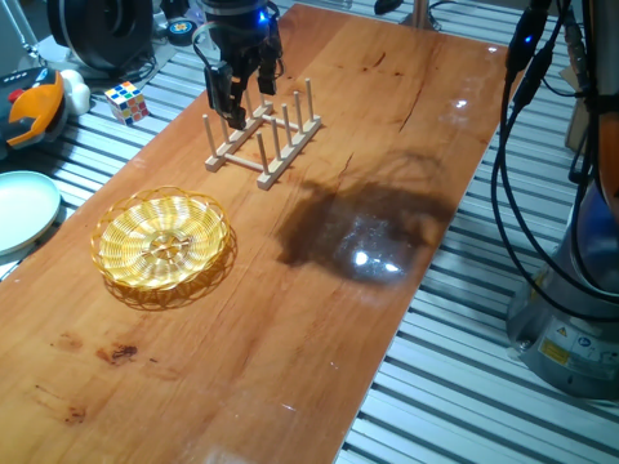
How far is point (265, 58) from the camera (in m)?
0.785
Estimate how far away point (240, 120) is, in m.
0.790
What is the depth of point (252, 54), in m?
0.764
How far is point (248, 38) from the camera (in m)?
0.712
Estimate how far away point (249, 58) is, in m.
0.749
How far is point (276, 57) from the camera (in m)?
0.828
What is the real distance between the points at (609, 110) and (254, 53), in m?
0.451
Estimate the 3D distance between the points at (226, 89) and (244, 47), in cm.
5.6
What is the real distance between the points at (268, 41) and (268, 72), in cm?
4.2
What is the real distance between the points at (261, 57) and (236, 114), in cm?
8.0
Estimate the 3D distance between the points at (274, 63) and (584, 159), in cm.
44.7
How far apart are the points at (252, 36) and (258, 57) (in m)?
0.064
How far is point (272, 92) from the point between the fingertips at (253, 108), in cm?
4.3
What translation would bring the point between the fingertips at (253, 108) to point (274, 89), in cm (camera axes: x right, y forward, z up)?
2.8, 1.5, 3.1
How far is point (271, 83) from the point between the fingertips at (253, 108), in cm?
4.6
